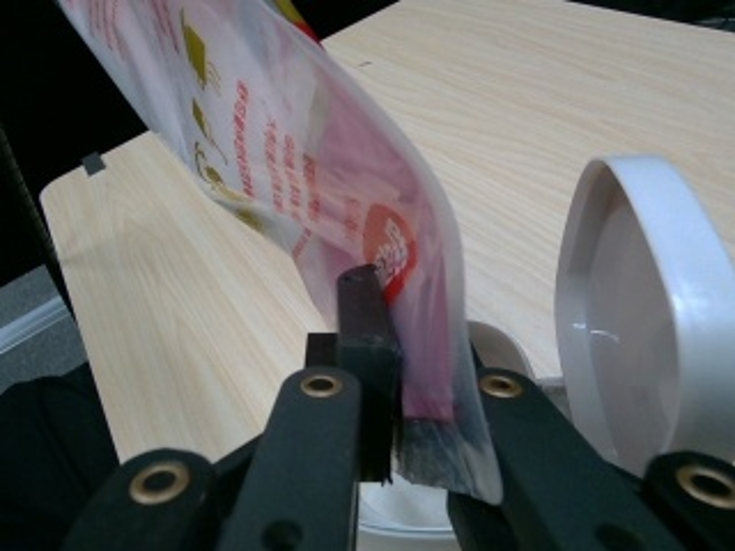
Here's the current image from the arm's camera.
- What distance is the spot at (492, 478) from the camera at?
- 0.065 metres
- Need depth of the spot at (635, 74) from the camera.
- 0.445 metres
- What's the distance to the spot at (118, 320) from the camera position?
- 0.365 metres
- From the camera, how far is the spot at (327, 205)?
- 0.132 metres
